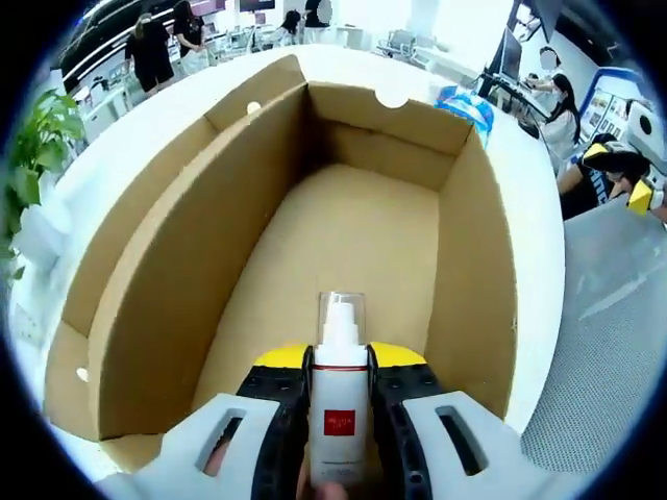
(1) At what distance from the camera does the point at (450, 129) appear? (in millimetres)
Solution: 151 mm
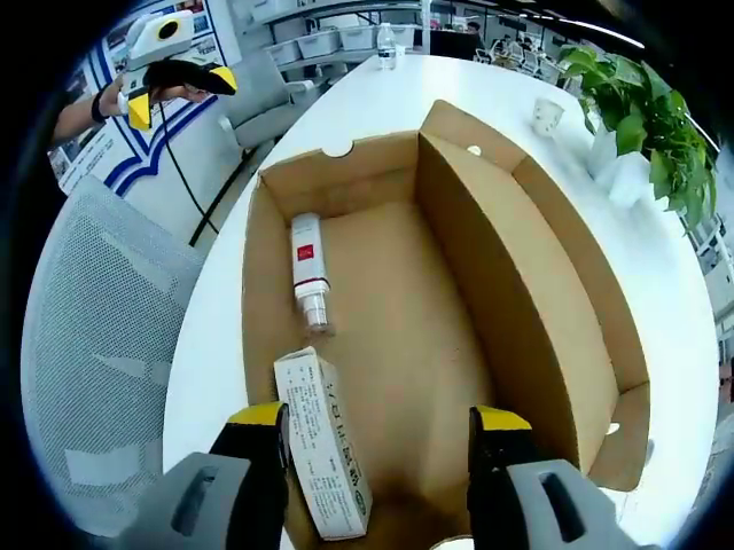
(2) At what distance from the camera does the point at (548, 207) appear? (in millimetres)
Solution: 212 mm
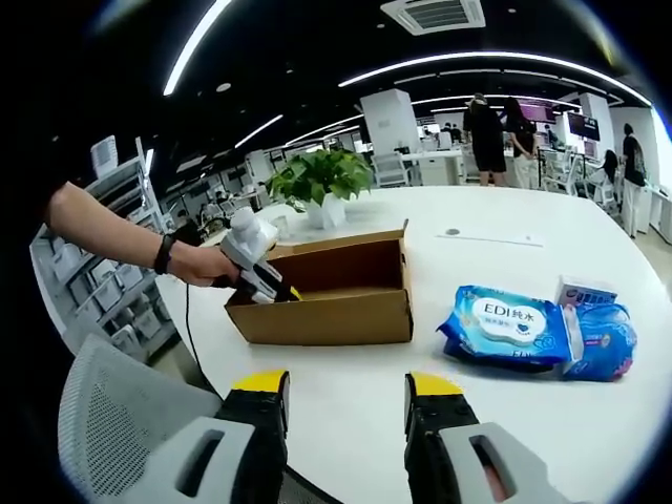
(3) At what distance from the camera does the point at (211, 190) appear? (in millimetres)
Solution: 4720 mm
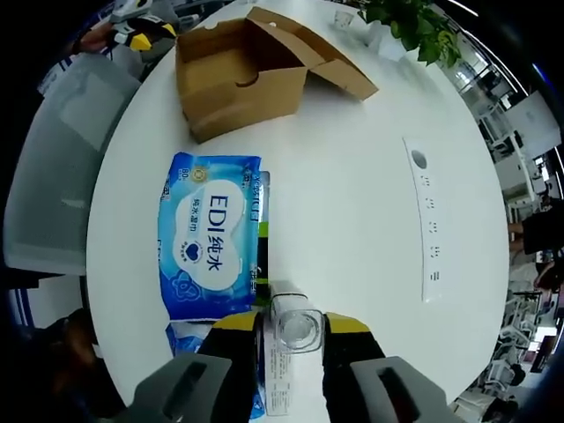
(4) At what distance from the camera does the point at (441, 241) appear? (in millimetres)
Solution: 250 mm
